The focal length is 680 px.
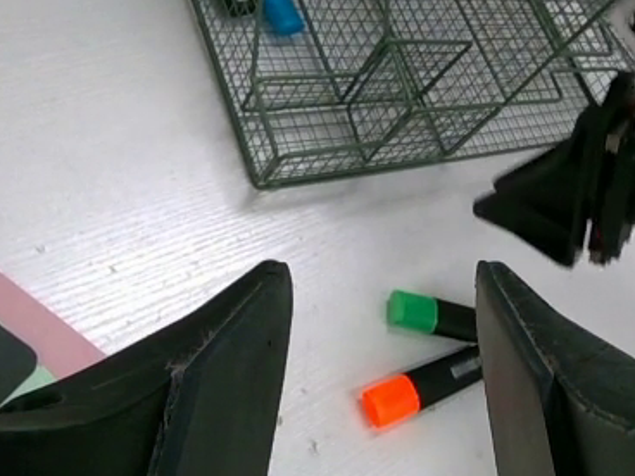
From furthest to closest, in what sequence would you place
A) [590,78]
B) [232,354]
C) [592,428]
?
[590,78]
[232,354]
[592,428]

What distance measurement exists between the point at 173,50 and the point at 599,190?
1.055 ft

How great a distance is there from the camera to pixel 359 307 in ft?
1.57

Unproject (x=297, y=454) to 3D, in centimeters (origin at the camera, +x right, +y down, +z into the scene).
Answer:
(-1.1, 13.1, 42.1)

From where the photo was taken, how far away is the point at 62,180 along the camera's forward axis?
436 millimetres

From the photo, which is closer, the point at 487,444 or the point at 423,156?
the point at 487,444

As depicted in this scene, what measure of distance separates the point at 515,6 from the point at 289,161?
359mm

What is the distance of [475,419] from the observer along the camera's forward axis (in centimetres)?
47.6

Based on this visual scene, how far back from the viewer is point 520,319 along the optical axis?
0.334 ft

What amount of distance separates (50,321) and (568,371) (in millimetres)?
366

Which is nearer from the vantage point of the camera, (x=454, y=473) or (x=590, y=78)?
(x=454, y=473)

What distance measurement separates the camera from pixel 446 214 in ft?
1.77

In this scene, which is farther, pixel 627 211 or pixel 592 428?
pixel 627 211

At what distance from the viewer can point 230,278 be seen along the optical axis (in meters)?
0.45

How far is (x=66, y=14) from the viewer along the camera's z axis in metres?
0.48

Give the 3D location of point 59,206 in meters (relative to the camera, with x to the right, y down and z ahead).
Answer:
(-0.154, -0.020, 0.429)

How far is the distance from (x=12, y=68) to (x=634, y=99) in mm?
382

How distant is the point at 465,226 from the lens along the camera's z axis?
0.54 m

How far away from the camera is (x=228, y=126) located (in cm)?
49.8

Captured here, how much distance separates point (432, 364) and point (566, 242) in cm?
13.3

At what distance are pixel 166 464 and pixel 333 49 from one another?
52.3 centimetres

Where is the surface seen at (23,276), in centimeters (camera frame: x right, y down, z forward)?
(-16.4, 2.1, 40.6)

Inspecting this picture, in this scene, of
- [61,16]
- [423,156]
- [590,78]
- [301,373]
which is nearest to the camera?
[301,373]
